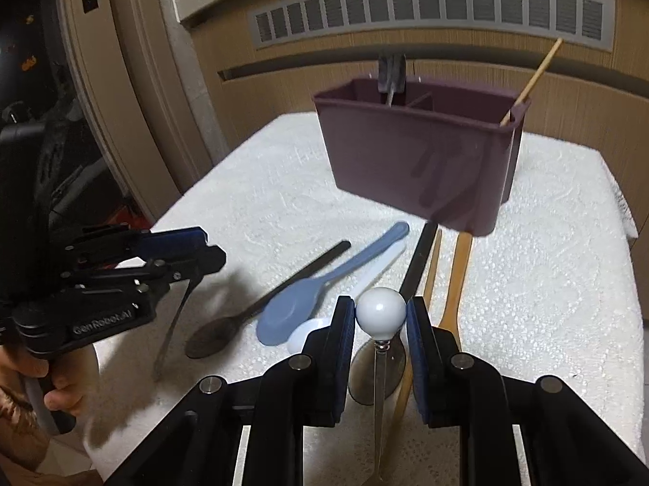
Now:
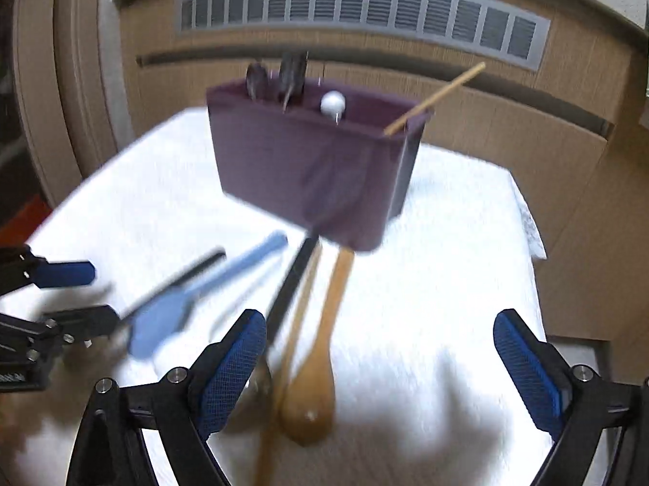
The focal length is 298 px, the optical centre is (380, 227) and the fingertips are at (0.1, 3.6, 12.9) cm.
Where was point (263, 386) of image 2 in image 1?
[396, 364]
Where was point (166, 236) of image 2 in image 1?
[287, 232]
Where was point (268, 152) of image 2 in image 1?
[380, 149]
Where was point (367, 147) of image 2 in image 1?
[479, 139]
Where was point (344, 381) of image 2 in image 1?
[470, 349]
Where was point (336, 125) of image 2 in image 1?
[445, 120]
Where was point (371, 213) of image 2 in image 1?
[486, 199]
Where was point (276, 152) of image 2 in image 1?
[387, 148]
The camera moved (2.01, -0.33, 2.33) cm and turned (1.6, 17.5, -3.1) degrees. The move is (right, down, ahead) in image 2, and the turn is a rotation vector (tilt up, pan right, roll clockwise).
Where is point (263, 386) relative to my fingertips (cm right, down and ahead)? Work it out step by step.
In image 1: (396, 364)
Lens distortion: too large to triangulate
Estimated depth ≈ 14.1 cm
Right of the camera ≈ -6.6 cm
Down from the camera ≈ 9.0 cm
Offset = (right, down, depth) − fingertips = (-6.6, 9.0, 14.1) − (0.1, 3.6, 12.9) = (-6.7, 5.4, 1.2) cm
Between the fingers? no
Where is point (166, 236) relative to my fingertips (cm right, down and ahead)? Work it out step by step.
In image 1: (287, 232)
Lens distortion: too large to triangulate
Estimated depth ≈ 21.4 cm
Right of the camera ≈ -18.9 cm
Down from the camera ≈ 0.8 cm
Offset = (right, down, depth) − fingertips = (-18.9, 0.8, 21.4) − (0.1, 3.6, 12.9) = (-19.0, -2.8, 8.5) cm
Between the fingers? no
